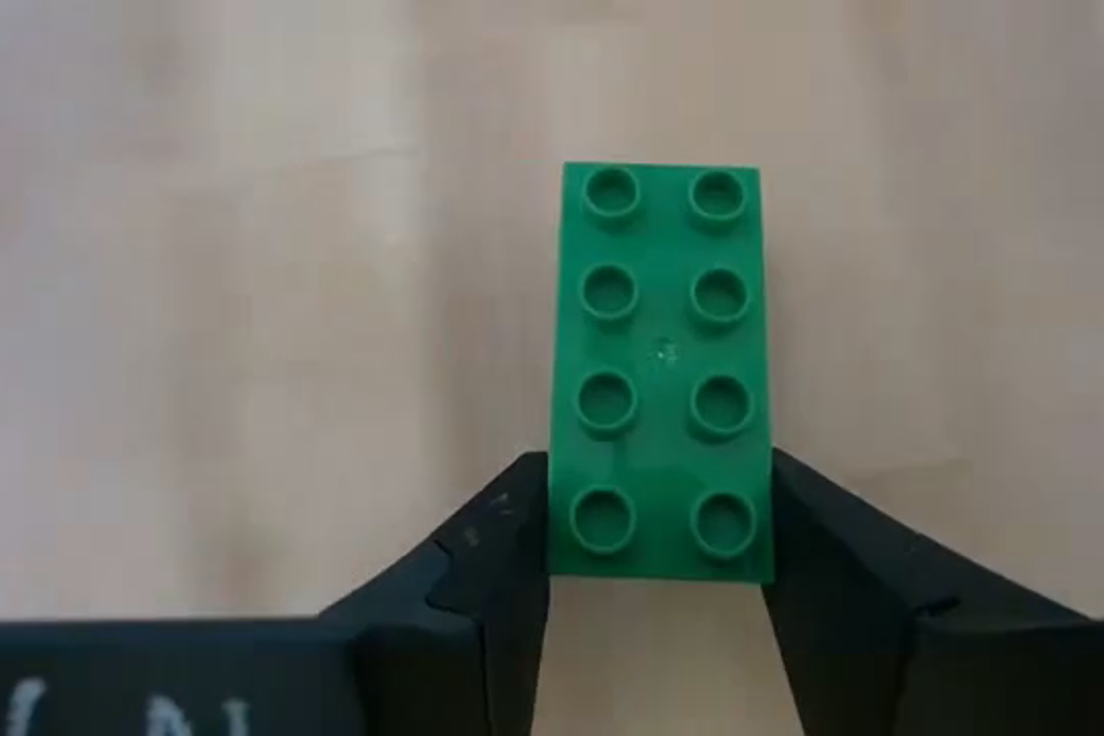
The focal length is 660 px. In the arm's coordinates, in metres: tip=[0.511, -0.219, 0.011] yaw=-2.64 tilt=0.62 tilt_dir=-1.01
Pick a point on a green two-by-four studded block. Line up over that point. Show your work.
Green two-by-four studded block: pixel (663, 369)
Going straight down, the gripper lands at: (647, 489)
Gap right in the image ≈ 0.002 m
Gap up in the image ≈ 0.015 m
Image right, in the arm's axes = (cos(yaw), sin(yaw)) = (cos(-2.64), sin(-2.64)) = (-0.877, -0.481)
Image up, in the arm's axes = (-sin(yaw), cos(yaw)) = (0.481, -0.877)
Move = gap right × image right + gap up × image up = 0.002 × (-0.877, -0.481) + 0.015 × (0.481, -0.877) = (0.005, -0.014) m
New position = tip + move = (0.511, -0.219) + (0.005, -0.014) = (0.516, -0.233) m
Length of the move = √(0.005² + (-0.014)²) = 0.015 m
Lined up before moving (within 0.02 m)? 0.015 < 0.02, so yes
